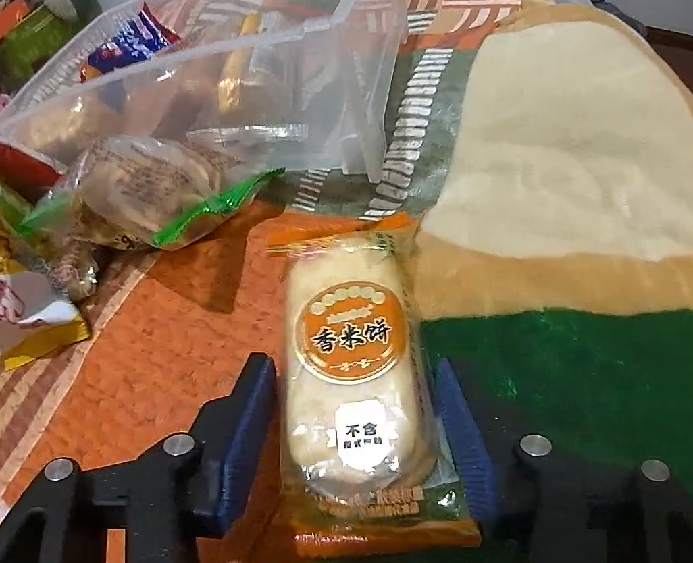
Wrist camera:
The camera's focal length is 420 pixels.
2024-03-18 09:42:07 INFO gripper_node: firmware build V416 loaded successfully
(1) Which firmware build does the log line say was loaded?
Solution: The log line says firmware build V416 was loaded.
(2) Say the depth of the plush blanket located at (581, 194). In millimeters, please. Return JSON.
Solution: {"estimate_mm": 151}
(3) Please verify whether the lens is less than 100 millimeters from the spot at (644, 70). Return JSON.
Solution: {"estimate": false}
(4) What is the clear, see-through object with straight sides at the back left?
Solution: It is a transparent plastic bin holding some packaged snacks.
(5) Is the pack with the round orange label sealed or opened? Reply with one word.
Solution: Sealed
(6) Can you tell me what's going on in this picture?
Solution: A black two-fingered gripper is positioned around a packaged snack on a colourful blanket, with other wrapped snacks and a plastic bin nearby.
